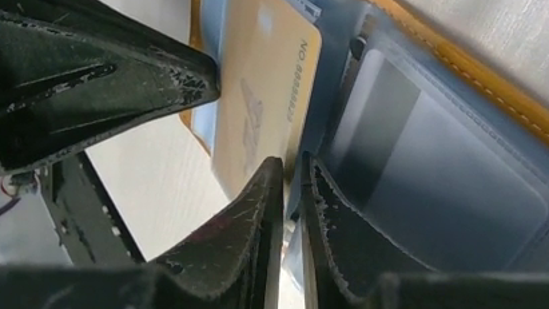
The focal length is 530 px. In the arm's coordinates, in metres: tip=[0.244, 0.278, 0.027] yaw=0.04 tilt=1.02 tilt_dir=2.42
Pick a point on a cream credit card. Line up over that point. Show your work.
Cream credit card: at (271, 44)
Where the gripper would land: (334, 155)
Error right in the picture ≈ -0.008 m
Error up in the picture ≈ 0.034 m
Picture right, in the arm's axes = (cos(yaw), sin(yaw)) = (cos(0.04), sin(0.04)) = (0.999, 0.040)
Picture up, in the arm's axes = (-sin(yaw), cos(yaw)) = (-0.040, 0.999)
Move = error right · picture right + error up · picture up = -0.008 · (0.999, 0.040) + 0.034 · (-0.040, 0.999) = (-0.009, 0.034) m
Target = tip + move = (0.244, 0.278) + (-0.009, 0.034) = (0.235, 0.312) m
Distance to move = √((-0.009)² + 0.034²) = 0.035 m
Lined up before the move (within 0.02 m)? 0.035 ≥ 0.02, so no
